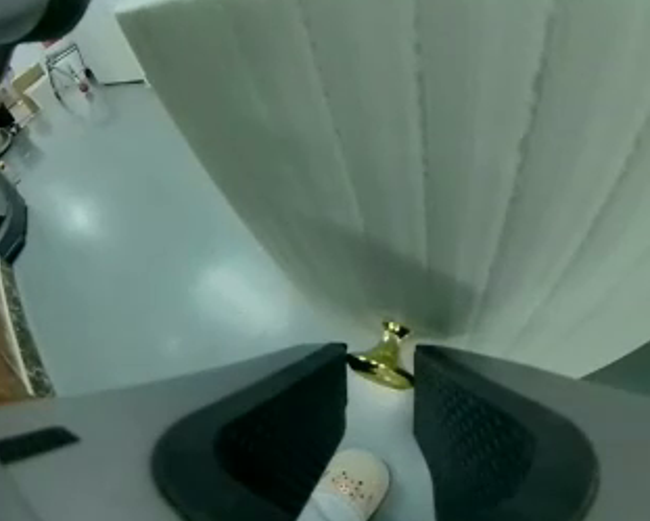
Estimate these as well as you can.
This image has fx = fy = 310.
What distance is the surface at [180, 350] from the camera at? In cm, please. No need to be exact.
Close to 90 centimeters.
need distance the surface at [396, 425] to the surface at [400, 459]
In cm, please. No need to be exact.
Estimated: 7 centimeters.
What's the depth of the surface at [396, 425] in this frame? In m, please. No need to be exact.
Its depth is about 0.61 meters.
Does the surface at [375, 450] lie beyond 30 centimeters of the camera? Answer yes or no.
yes
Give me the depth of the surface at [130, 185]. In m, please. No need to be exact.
Looks like 1.38 meters.
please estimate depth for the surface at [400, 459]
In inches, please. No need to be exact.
Roughly 23 inches.
